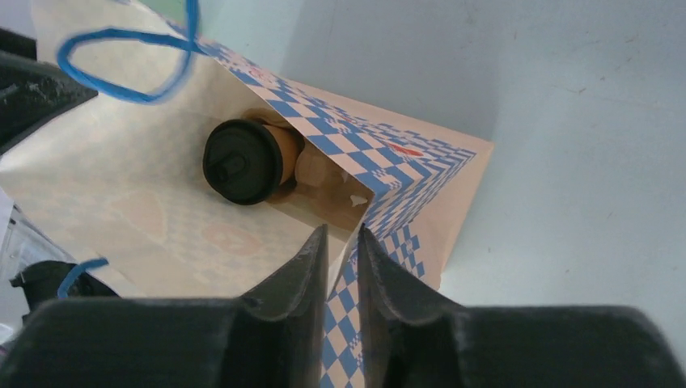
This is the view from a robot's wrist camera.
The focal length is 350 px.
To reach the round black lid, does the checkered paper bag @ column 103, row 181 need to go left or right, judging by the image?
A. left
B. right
B
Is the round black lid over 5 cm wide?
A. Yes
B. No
A
